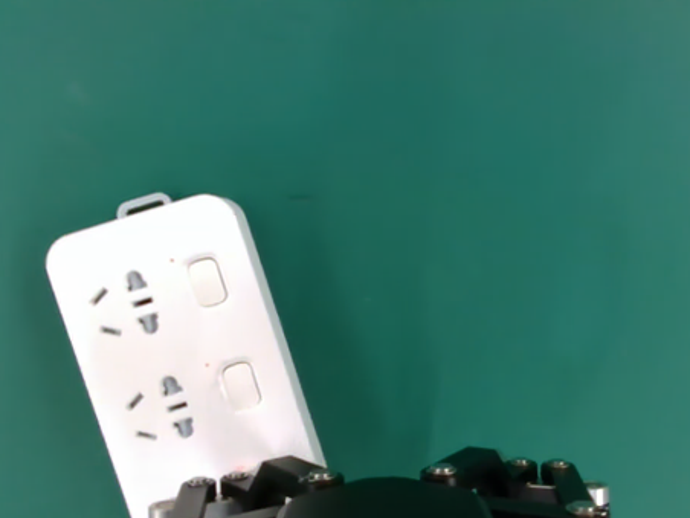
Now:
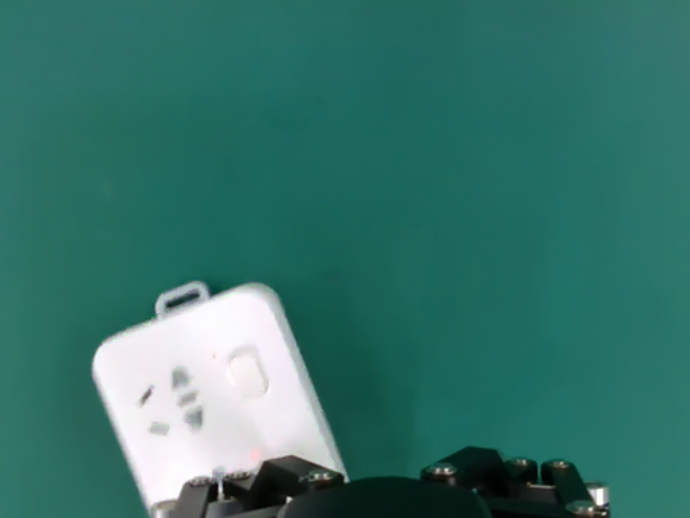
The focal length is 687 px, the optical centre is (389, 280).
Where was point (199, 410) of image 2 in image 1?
[155, 315]
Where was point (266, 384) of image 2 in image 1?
[226, 294]
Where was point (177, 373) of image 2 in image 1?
[133, 275]
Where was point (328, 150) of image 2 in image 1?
[307, 68]
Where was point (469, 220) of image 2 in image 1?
[445, 151]
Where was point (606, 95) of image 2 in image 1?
[592, 33]
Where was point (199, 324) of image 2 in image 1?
[159, 229]
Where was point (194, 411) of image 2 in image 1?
[151, 315]
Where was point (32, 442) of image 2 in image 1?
out of view
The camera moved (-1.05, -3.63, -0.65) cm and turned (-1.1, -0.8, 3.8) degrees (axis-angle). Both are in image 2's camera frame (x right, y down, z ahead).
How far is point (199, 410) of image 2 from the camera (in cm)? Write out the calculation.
Match in image 1: (155, 315)
Lens distortion: small
Corrected for the turn = (155, 315) rotated by (1.1, 0.8, -3.8) degrees = (168, 317)
Parallax in y = 317 - 410 = -93 px
Pixels from centre = 317 - 280 = 37 px
Depth = (focal length * move down - pixels from centre * move ahead) / parallax = (687 * (-3.63) - 37 * (-0.65)) / (-93) = (-2493.81 - (-24.05)) / (-93) = -2469.76 / (-93) = 26.6 cm
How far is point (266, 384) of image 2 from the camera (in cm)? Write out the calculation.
Match in image 1: (226, 294)
Lens distortion: small
Corrected for the turn = (226, 294) rotated by (1.1, 0.8, -3.8) degrees = (237, 291)
Parallax in y = 291 - 384 = -93 px
Pixels from centre = 291 - 280 = 11 px
Depth = (focal length * move down - pixels from centre * move ahead) / parallax = (687 * (-3.63) - 11 * (-0.65)) / (-93) = (-2493.81 - (-7.15)) / (-93) = -2486.66 / (-93) = 26.7 cm
